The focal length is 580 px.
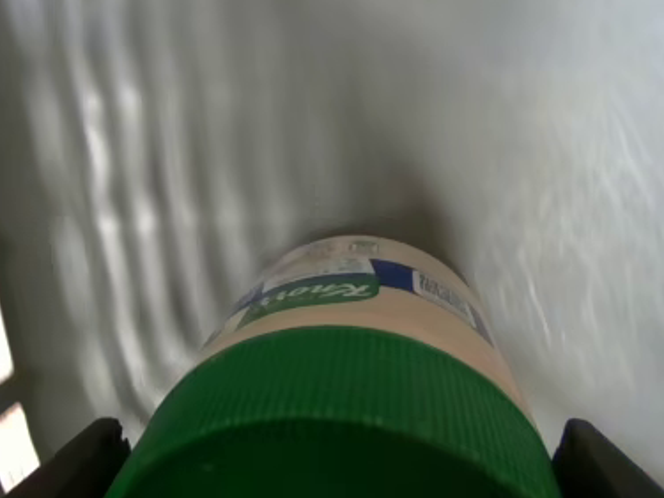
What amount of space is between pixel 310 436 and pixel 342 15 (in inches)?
3.89

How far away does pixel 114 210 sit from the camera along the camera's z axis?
5.72 inches

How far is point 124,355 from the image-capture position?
156 mm

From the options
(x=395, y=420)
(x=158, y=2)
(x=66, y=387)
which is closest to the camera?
(x=395, y=420)

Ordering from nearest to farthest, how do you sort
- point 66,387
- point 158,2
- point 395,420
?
point 395,420 → point 158,2 → point 66,387

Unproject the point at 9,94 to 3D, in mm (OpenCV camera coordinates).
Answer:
(-77, -37, 135)

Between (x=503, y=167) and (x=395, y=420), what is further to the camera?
(x=503, y=167)

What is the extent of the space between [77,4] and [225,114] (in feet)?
0.140

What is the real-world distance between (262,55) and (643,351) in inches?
4.67

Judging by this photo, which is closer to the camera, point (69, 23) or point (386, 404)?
point (386, 404)

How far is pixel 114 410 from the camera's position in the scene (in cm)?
15.9

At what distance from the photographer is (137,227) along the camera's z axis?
0.146 meters

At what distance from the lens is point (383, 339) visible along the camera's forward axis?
80mm

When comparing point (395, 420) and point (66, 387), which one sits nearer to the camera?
point (395, 420)

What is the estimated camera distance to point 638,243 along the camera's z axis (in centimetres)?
13.9

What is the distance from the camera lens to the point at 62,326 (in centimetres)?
15.1

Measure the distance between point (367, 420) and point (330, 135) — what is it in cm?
8.6

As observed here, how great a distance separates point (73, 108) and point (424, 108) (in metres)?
0.085

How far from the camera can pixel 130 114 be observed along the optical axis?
13.9 centimetres

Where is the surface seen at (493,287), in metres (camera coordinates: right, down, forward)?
(0.040, 0.010, 0.145)

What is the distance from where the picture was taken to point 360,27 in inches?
5.14

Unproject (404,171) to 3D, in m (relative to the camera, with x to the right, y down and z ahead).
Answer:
(0.017, -0.019, 0.139)
